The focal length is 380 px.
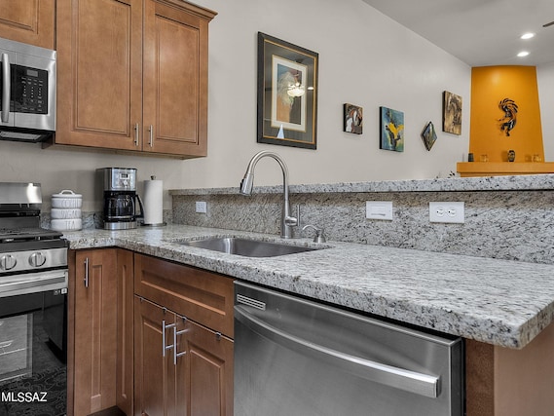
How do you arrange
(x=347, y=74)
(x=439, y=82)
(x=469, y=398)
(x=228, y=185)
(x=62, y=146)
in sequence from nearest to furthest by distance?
(x=469, y=398) → (x=62, y=146) → (x=228, y=185) → (x=347, y=74) → (x=439, y=82)

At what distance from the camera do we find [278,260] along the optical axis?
1.12 m

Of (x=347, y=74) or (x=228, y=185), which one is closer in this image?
(x=228, y=185)

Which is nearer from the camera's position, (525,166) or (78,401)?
(78,401)

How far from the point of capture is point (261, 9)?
3.01m

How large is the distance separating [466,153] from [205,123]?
4639 millimetres

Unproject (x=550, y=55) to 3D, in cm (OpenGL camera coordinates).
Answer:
(383, 214, -542)

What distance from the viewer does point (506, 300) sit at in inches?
27.5

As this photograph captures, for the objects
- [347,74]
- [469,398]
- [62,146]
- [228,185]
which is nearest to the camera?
[469,398]

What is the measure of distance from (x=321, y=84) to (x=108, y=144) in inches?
80.9

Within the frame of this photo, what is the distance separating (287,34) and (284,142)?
0.90 meters

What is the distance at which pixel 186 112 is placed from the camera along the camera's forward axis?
2.28 meters

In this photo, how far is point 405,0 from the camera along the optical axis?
12.5 feet

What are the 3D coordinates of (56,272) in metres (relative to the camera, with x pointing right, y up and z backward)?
(-0.92, -0.27, -1.60)

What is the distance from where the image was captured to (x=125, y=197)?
84.5 inches

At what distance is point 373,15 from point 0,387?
417 cm

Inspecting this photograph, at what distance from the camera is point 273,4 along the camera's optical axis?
10.1ft

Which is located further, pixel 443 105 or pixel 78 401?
pixel 443 105

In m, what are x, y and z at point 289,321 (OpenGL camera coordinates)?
(0.03, -0.27, -0.93)

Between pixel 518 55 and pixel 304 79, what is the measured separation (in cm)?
394

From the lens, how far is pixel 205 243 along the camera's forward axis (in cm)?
189

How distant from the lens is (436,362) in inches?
26.1

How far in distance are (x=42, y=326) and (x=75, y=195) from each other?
0.74m
